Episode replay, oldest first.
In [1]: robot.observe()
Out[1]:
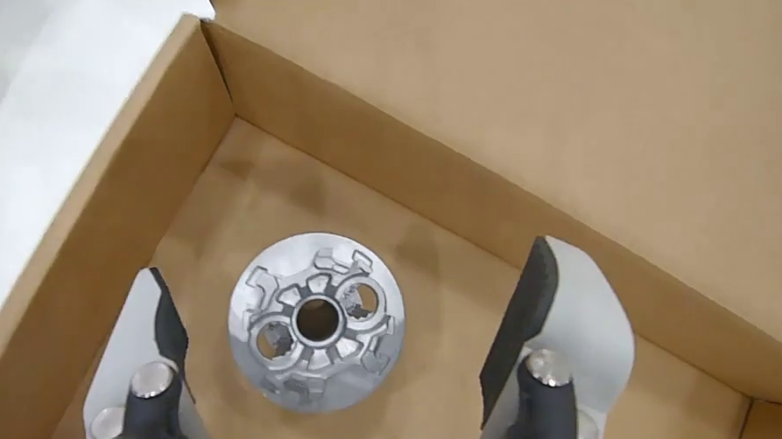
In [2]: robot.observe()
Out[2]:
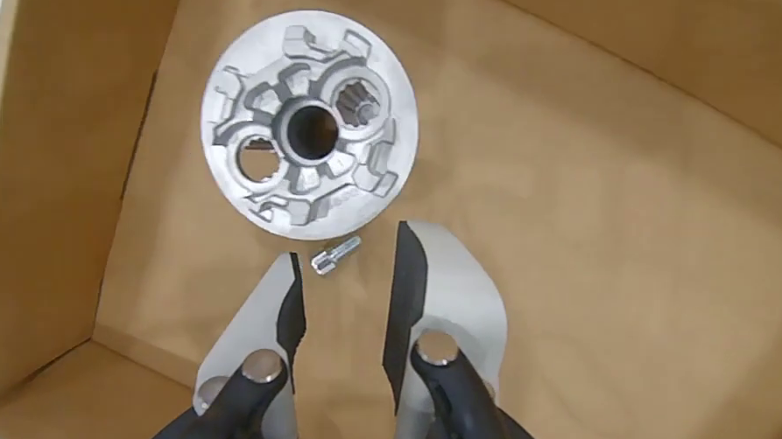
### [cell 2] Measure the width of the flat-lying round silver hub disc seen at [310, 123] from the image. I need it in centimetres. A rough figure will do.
Best guess: 6 cm.

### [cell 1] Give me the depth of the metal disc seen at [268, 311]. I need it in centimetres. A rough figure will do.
It's about 13 cm away.

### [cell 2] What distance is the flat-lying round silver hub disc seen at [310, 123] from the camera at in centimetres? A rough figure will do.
The depth is 11 cm.

